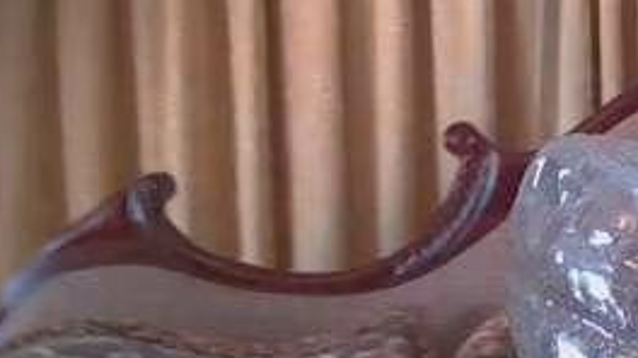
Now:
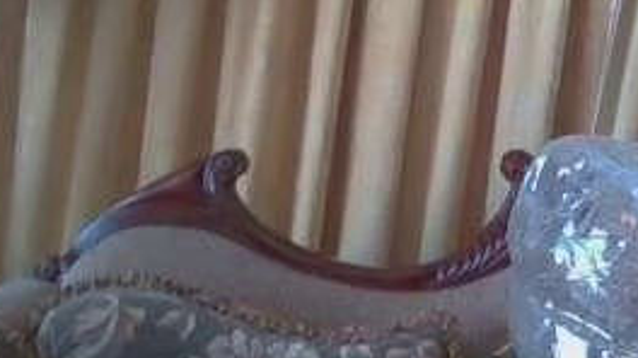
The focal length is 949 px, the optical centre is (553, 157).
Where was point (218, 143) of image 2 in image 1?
[144, 172]
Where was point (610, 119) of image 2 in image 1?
[554, 76]
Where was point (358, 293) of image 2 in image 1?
[316, 302]
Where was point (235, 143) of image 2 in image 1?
[162, 168]
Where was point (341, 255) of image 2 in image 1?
[295, 265]
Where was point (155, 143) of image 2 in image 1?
[79, 184]
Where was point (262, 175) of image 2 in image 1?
[199, 197]
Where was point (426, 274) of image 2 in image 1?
[385, 270]
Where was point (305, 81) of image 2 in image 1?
[228, 93]
